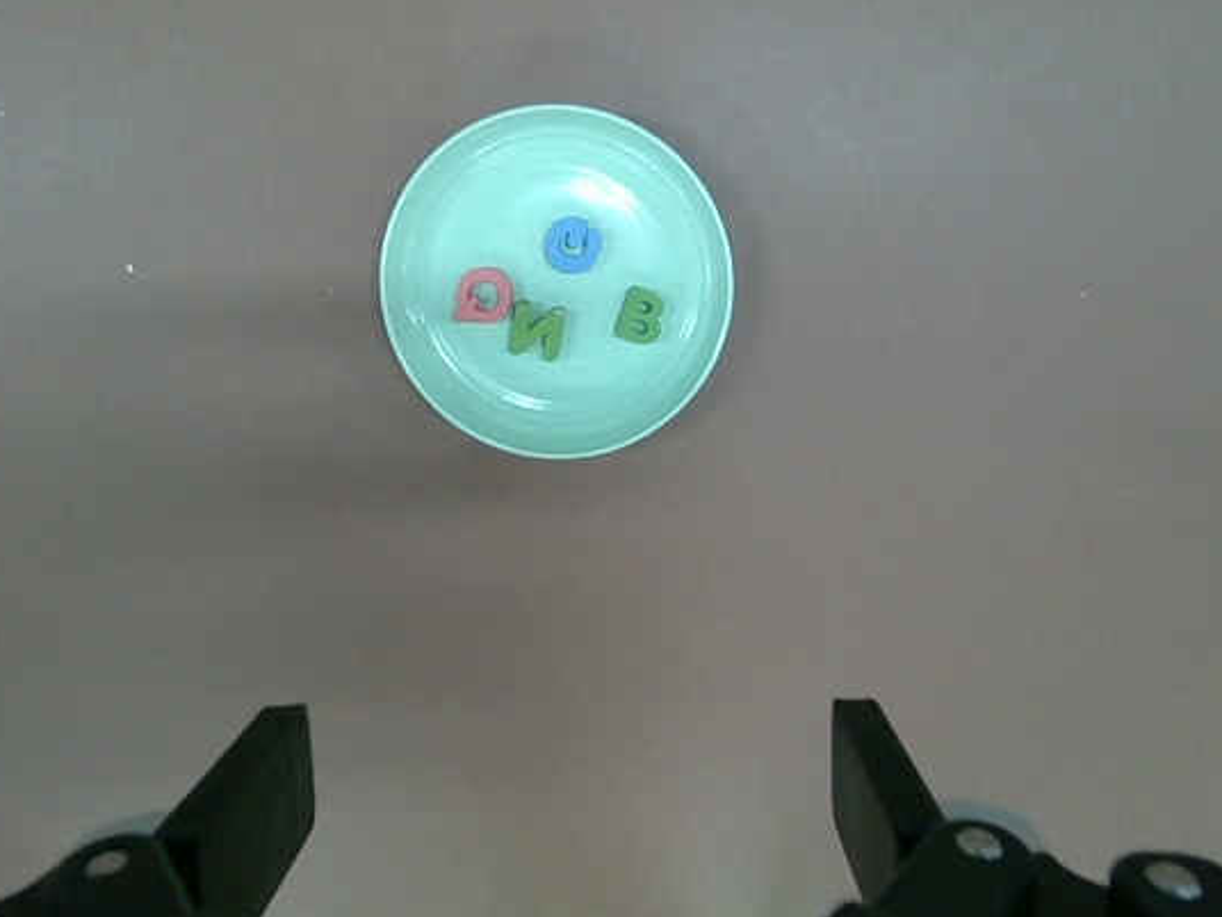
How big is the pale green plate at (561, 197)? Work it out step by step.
Real size ≈ 19.8 cm
Opposite edges: (477, 123), (635, 439)
Apparent size = √((635 - 477)² + (439 - 123)²) = 353 px
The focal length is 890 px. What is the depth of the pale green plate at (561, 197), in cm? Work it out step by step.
Distance from the camera = focal length × real size / apparent size = 890 × 19.8 / 353 = 49.9 cm
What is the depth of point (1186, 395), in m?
0.528
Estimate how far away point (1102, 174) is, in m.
0.500
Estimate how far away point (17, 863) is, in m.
0.615
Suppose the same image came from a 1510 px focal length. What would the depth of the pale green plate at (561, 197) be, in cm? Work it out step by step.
Distance from the camera = focal length × real size / apparent size = 1510 × 19.8 / 353 = 84.7 cm
